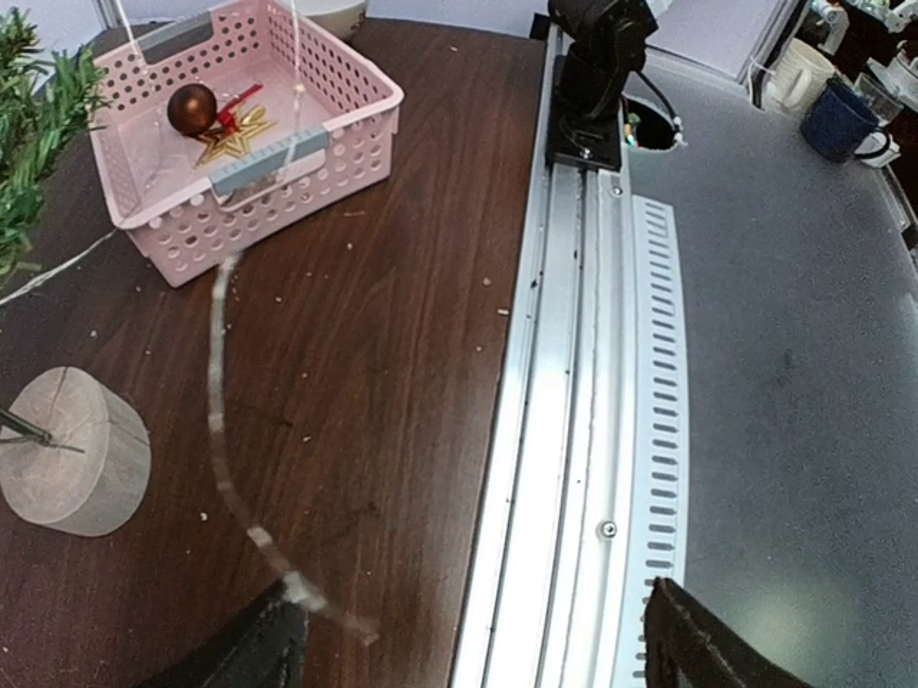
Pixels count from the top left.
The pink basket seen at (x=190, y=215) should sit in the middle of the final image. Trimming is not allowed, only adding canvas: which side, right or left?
Left.
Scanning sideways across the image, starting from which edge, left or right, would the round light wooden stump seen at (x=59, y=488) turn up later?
Right.
